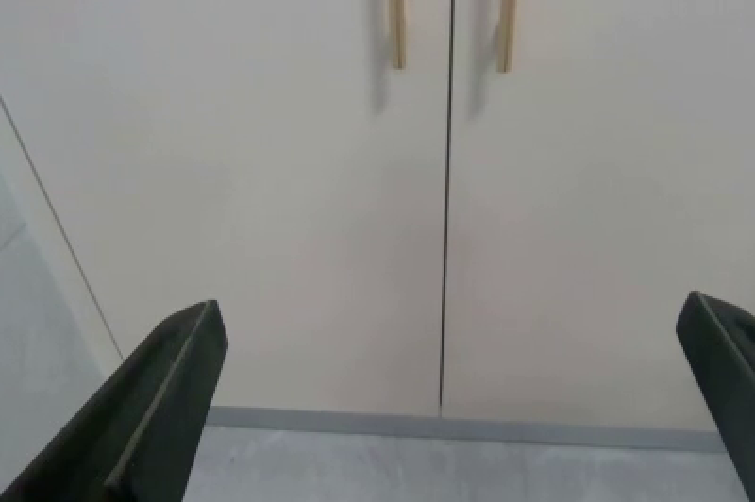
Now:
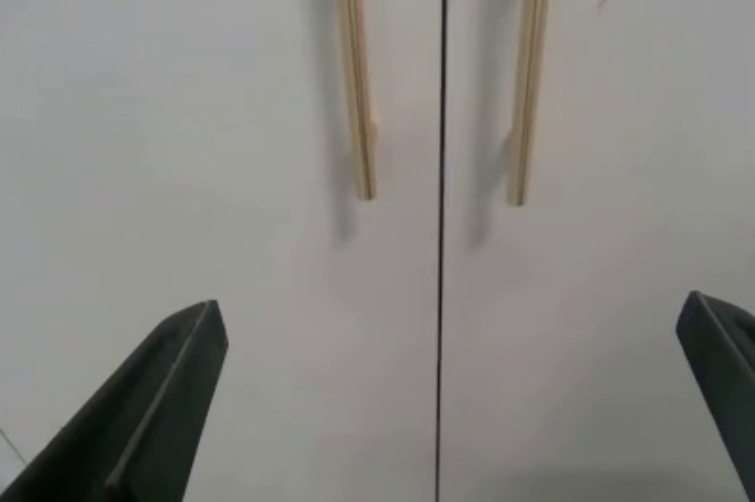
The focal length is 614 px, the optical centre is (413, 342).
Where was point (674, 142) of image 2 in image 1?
[608, 28]
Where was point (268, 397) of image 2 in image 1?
[315, 247]
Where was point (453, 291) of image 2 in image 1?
[457, 150]
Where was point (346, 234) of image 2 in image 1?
[382, 102]
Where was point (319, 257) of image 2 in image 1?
[362, 121]
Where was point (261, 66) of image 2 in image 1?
out of view
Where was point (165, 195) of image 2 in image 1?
[256, 69]
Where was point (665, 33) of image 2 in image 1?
out of view
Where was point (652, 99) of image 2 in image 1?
out of view
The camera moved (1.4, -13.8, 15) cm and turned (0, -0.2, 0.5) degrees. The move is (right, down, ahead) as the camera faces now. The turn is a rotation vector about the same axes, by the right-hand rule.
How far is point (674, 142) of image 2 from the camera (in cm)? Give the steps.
In image 1: (608, 28)
Lens distortion: small
Corrected for the turn = (608, 28) rotated by (0, 0.2, -0.5) degrees = (608, 26)
Shift in y = 26 - 142 = -116 px
Pixels from centre = 26 - 342 = -316 px
Depth = (focal length * move down - pixels from centre * move ahead) / shift = (614 * (-13.8) - (-316) * 15) / (-116) = (-8473.2 - (-4740)) / (-116) = -3733.2 / (-116) = 32.2 cm
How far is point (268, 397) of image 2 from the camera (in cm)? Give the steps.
In image 1: (315, 247)
Lens distortion: small
Corrected for the turn = (315, 247) rotated by (0, 0.2, -0.5) degrees = (316, 248)
Shift in y = 248 - 397 = -149 px
Pixels from centre = 248 - 342 = -94 px
Depth = (focal length * move down - pixels from centre * move ahead) / shift = (614 * (-13.8) - (-94) * 15) / (-149) = (-8473.2 - (-1410)) / (-149) = -7063.2 / (-149) = 47.4 cm
